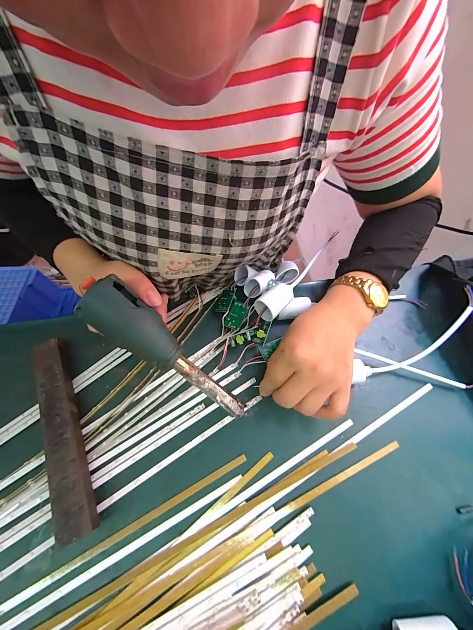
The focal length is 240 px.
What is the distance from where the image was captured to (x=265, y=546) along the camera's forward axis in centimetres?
21.1

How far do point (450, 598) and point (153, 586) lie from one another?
0.820 feet

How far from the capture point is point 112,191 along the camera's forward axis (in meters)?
0.19

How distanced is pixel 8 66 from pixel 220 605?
1.342 ft

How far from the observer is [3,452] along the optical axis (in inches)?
9.67

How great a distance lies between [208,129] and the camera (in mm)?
173

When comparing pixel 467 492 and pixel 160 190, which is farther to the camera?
pixel 467 492

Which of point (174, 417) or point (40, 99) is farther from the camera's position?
point (174, 417)

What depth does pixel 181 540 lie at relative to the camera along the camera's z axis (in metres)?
0.21

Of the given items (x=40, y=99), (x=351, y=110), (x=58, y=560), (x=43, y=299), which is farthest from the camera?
(x=43, y=299)

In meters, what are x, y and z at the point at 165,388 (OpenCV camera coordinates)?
(-0.083, 0.086, 0.276)

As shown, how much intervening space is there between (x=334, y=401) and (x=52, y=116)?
0.31 metres

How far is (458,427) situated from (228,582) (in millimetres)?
281

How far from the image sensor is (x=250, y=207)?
0.20 metres

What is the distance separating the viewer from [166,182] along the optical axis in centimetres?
18.8

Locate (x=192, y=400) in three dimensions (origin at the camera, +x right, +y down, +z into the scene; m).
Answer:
(-0.051, 0.097, 0.271)

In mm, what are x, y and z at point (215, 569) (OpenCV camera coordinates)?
(-18, 219, 203)

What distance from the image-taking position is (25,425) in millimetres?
258

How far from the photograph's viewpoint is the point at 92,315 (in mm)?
177

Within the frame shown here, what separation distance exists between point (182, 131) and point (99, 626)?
0.39 m

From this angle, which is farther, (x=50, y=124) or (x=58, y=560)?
(x=58, y=560)

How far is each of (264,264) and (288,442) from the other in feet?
0.73

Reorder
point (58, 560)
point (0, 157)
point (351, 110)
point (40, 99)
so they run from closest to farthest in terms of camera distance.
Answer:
1. point (40, 99)
2. point (351, 110)
3. point (58, 560)
4. point (0, 157)
